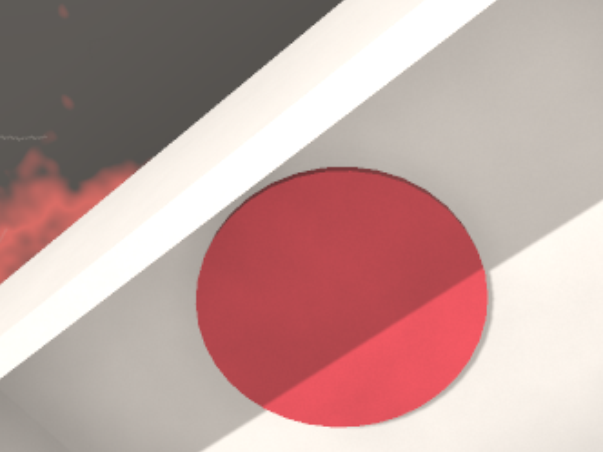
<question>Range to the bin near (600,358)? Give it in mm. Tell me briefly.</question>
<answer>Roughly 229 millimetres.</answer>
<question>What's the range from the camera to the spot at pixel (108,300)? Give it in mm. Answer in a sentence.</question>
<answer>The depth is 226 millimetres.</answer>
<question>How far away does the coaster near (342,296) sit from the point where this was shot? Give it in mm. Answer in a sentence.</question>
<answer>It's 218 millimetres away.</answer>
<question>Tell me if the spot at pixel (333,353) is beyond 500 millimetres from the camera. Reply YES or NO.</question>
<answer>NO.</answer>
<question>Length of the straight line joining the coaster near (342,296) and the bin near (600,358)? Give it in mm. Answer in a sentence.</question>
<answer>It's about 85 millimetres.</answer>
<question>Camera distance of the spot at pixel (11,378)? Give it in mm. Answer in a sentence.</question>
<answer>I'd estimate 238 millimetres.</answer>
